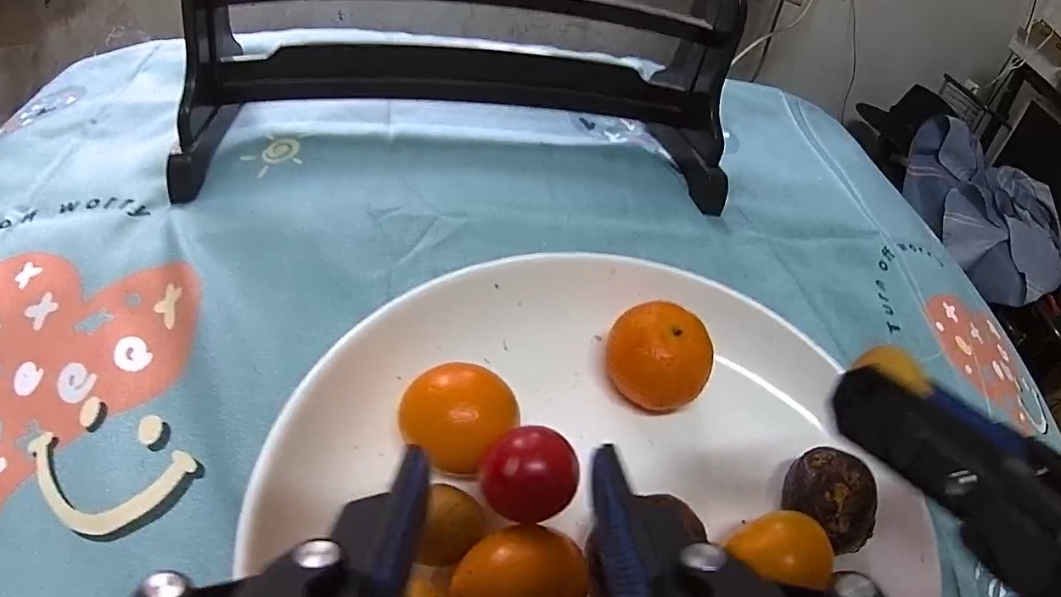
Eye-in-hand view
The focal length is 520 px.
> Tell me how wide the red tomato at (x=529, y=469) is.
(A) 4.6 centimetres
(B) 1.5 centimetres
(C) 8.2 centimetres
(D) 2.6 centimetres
D
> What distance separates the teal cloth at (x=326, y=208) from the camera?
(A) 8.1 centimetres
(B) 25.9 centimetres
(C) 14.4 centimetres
B
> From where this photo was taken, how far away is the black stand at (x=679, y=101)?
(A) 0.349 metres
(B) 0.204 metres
A
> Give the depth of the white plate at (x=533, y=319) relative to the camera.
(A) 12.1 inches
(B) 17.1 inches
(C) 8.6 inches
C
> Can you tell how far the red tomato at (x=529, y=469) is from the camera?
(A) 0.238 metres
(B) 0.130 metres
B
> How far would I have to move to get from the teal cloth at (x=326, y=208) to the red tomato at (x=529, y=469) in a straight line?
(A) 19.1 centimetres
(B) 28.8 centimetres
A
